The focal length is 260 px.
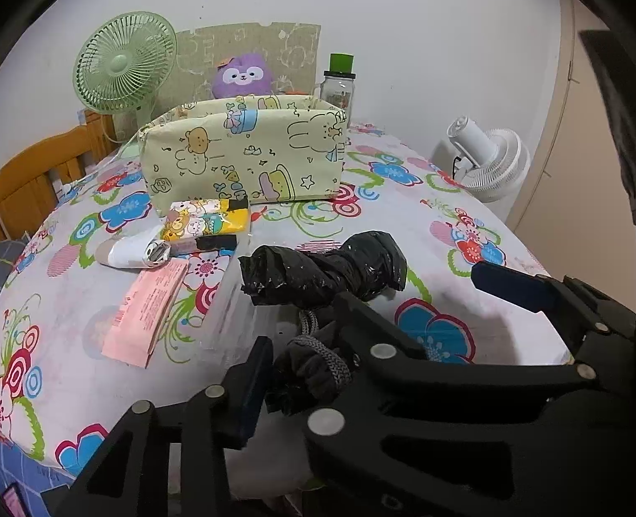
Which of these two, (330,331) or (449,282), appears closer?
(330,331)

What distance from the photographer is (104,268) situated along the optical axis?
0.177 m

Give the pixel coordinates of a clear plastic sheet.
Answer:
(231, 294)

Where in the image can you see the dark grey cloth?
(314,373)

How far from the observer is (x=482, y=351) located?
14.6cm

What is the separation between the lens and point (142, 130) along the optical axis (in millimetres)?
167

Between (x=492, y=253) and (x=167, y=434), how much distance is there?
304 millimetres

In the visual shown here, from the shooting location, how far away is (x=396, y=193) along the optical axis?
0.996ft

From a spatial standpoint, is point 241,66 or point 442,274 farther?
point 241,66

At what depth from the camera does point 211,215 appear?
7.62 inches

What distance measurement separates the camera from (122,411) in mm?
95

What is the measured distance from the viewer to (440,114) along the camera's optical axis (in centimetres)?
69.7

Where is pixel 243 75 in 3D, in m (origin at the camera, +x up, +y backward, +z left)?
(0.412, -0.446, 0.164)

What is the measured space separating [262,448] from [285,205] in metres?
0.220

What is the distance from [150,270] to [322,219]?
0.161 meters

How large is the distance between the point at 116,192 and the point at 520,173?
3.031ft

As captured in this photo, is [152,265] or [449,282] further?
[449,282]

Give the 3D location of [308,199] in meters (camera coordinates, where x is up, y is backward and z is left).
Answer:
(0.064, -0.274, 0.010)

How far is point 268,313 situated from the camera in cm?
16.0
